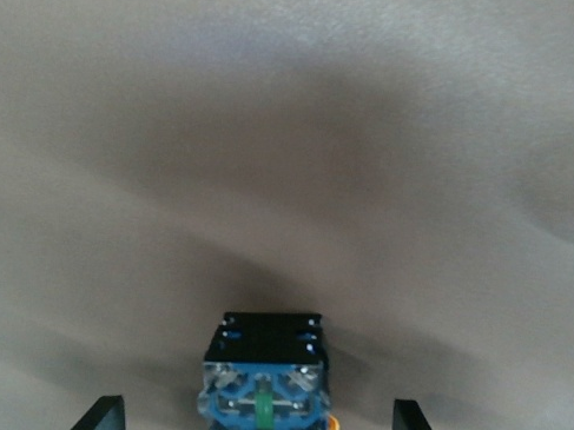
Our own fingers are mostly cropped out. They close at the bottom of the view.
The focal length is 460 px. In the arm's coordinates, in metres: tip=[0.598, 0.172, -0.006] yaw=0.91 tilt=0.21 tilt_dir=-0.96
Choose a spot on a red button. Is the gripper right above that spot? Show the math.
Red button: at (264, 411)
Where the gripper would land: (262, 409)
Gap right in the picture ≈ 0.004 m
Gap up in the picture ≈ 0.022 m
Picture right, in the arm's axes = (cos(yaw), sin(yaw)) = (cos(0.91), sin(0.91)) = (0.614, 0.790)
Picture up, in the arm's axes = (-sin(yaw), cos(yaw)) = (-0.790, 0.614)
Move = gap right × picture right + gap up × picture up = 0.004 × (0.614, 0.790) + 0.022 × (-0.790, 0.614) = (-0.015, 0.017) m
Goal = tip + move = (0.598, 0.172) + (-0.015, 0.017) = (0.583, 0.189) m
Distance to move = √((-0.015)² + 0.017²) = 0.023 m
Lined up (within 0.02 m)? 0.023 ≥ 0.02, so no
